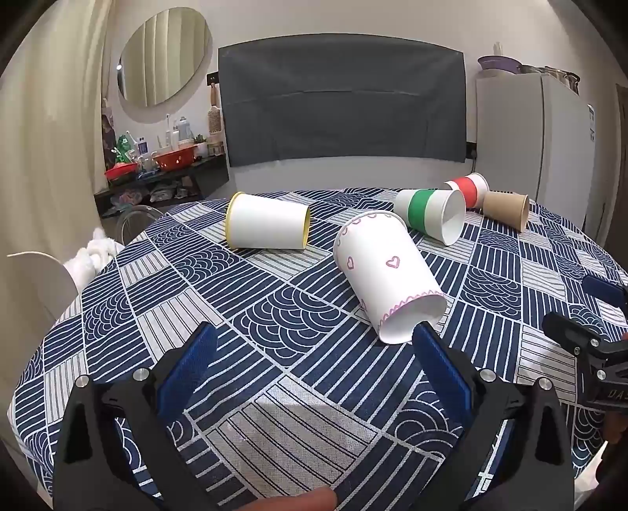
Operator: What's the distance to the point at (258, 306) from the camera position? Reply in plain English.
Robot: Somewhere near 21.1cm.
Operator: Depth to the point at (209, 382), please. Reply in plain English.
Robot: The camera is 14.1cm from the point at (209, 382).
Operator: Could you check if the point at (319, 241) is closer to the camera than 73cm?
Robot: Yes.
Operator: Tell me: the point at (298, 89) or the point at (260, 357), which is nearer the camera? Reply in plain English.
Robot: Going with the point at (260, 357).
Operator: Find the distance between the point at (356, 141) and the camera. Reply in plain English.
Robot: Its depth is about 97.4cm.
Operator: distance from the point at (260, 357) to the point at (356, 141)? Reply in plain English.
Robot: I'd say 102.4cm.
